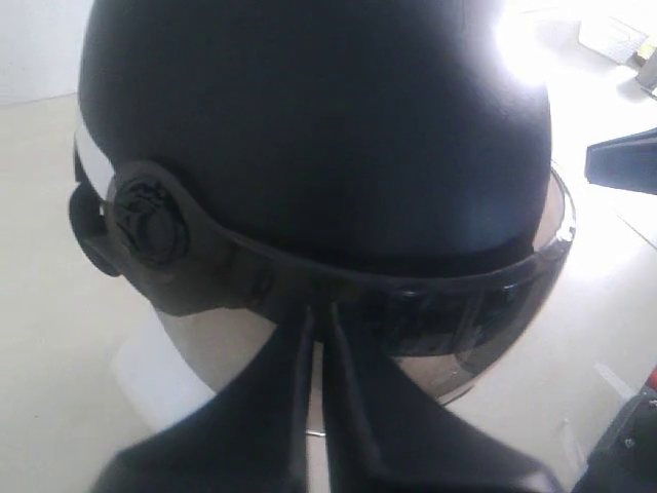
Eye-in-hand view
What's the range from the camera to the spot at pixel [21, 303] in m? Tell me briefly. Answer: Close to 0.437 m.
What's the range from the camera to the spot at pixel [365, 342] in m? Tell me briefly. Answer: About 0.095 m.
camera to the spot at pixel [572, 444] distance pls
In m, please. Tell me briefly. Answer: Roughly 0.495 m.
Depth estimate for the spot at pixel [348, 301], please. In m, please. Answer in a sentence. Answer: It's about 0.119 m away.
